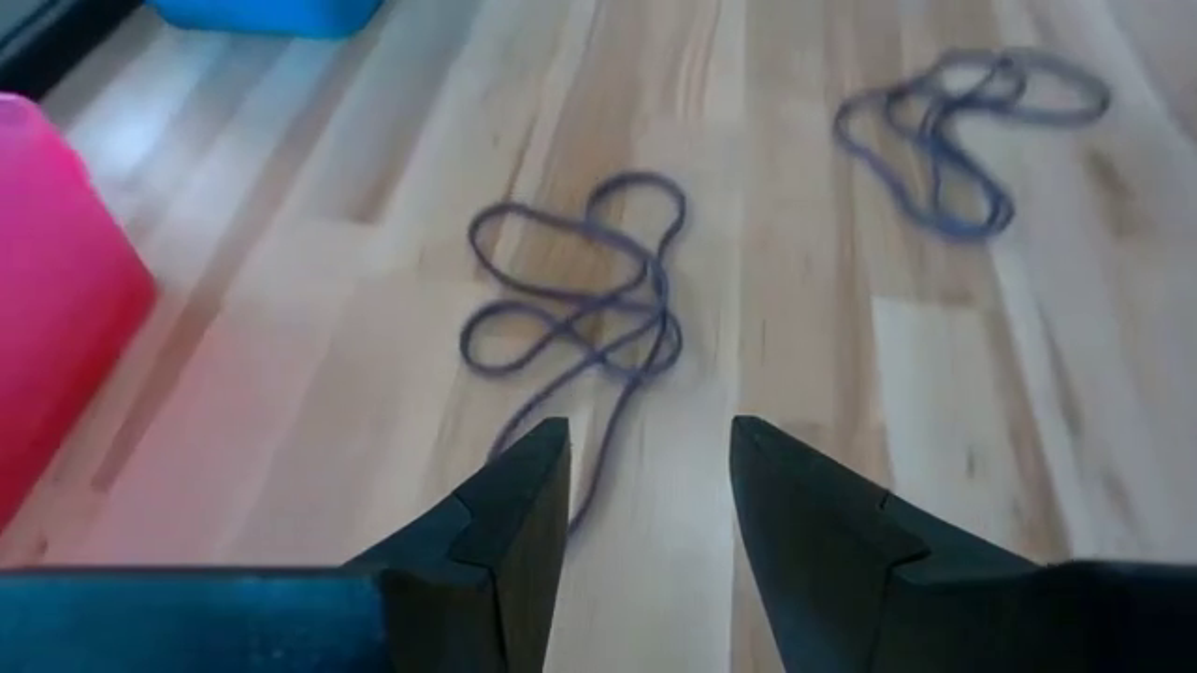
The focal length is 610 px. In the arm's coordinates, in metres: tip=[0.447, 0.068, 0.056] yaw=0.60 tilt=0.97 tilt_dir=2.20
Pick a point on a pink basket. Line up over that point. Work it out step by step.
Pink basket: pixel (77, 283)
Going straight down, the gripper lands at: (652, 551)
Error right in the image ~ -0.168 m
Error up in the image ~ 0.070 m
Image right, in the arm's axes = (cos(yaw), sin(yaw)) = (cos(0.60), sin(0.60)) = (0.825, 0.565)
Image up, in the arm's axes = (-sin(yaw), cos(yaw)) = (-0.565, 0.825)
Move = error right * image right + error up * image up = -0.168 * (0.825, 0.565) + 0.070 * (-0.565, 0.825) = (-0.178, -0.037) m
Goal = tip + move = (0.447, 0.068) + (-0.178, -0.037) = (0.269, 0.031) m
Distance to move = sqrt((-0.178)**2 + (-0.037)**2) = 0.182 m
Lined up before moving (within 0.02 m)? 0.182 >= 0.02, so no
